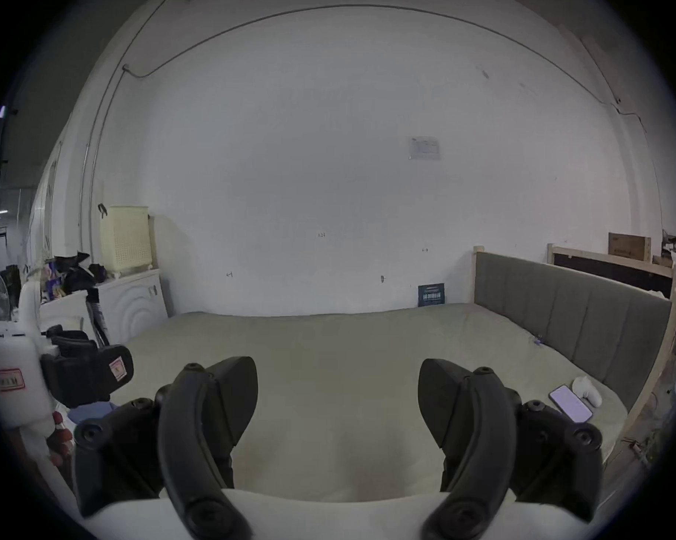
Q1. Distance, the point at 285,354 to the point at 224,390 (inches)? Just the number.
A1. 31.2

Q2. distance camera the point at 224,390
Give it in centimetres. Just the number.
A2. 7.0

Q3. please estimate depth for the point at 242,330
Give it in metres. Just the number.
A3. 1.032

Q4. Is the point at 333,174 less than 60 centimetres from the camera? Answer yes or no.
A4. no

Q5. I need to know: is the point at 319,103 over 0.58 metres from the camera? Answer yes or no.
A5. yes

